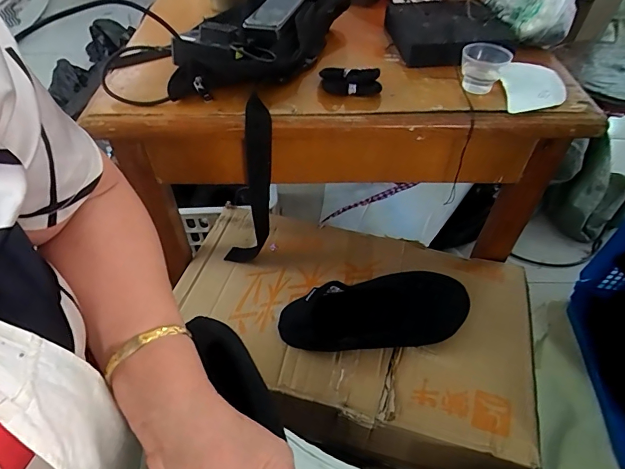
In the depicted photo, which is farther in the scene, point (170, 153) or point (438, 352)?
point (438, 352)

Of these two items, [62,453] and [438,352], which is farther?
[438,352]

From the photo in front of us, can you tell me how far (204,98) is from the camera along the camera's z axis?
1.628 ft

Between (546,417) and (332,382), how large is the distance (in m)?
0.540

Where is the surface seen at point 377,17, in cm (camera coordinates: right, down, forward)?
(9.9, -33.2, 62.9)

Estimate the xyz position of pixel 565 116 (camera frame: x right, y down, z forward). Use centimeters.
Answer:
(30.1, -14.0, 49.2)

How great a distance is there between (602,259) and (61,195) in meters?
1.009

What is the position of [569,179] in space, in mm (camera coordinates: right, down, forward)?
(691, -148, 1110)

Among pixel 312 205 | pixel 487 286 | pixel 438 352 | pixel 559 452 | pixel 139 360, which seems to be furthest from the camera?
pixel 312 205

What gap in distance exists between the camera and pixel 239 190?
0.915m

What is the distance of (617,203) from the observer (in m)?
1.080

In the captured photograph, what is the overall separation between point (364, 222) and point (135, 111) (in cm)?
65.5

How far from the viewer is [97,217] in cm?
29.7

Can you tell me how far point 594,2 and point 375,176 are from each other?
90.9 centimetres

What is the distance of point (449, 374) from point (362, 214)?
531mm

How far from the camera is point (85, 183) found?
0.928 ft

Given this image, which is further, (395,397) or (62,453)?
(395,397)

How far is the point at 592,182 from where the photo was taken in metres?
1.089

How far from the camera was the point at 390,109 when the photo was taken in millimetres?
482

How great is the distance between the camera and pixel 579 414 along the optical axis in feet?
2.695

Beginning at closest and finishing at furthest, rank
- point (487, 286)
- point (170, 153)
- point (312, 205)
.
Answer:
point (170, 153)
point (487, 286)
point (312, 205)

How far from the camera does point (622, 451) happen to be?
767mm

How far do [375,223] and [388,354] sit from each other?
482 mm
